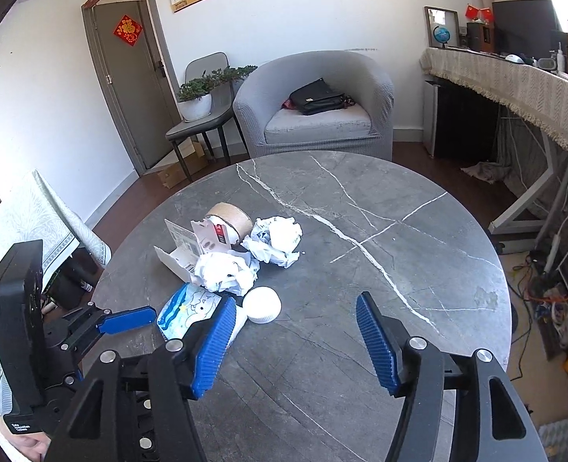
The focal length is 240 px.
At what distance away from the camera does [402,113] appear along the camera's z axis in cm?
135.8

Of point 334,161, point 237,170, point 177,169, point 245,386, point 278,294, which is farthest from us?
point 177,169

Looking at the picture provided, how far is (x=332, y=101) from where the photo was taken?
1.064m

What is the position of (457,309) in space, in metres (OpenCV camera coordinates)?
(0.137, 0.062, 0.149)

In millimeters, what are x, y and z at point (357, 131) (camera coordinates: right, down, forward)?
(312, -432, 950)

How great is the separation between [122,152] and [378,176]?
2.468 m

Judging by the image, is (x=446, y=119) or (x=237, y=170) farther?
(x=446, y=119)

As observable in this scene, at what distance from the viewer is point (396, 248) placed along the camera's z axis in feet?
0.690

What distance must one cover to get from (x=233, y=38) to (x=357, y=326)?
5.718ft

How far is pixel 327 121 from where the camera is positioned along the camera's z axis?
38.28 inches

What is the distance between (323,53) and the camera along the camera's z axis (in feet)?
3.790

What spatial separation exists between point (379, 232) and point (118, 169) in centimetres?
245.8

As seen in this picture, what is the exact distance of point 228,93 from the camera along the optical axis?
135.9cm

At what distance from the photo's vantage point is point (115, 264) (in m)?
0.288

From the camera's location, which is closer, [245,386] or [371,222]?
[245,386]

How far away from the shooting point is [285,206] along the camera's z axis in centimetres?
29.6

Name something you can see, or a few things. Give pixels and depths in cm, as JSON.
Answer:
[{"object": "white cap", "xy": [261, 305], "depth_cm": 18.7}, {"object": "wrapper", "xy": [188, 310], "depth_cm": 19.3}]

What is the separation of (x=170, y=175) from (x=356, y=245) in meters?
1.762
